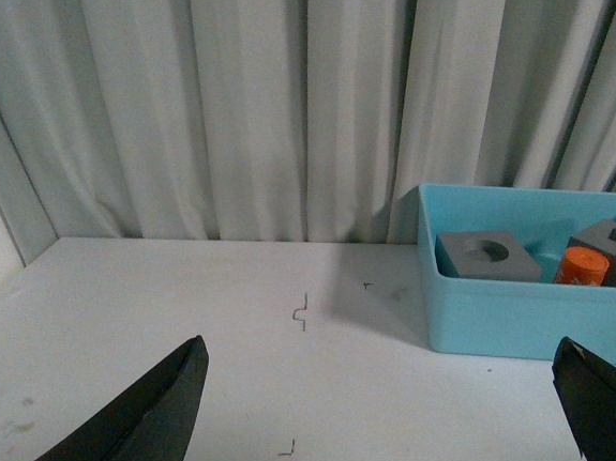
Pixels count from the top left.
measured fingertip distance to the box at pixel <496, 318>: 36 cm.
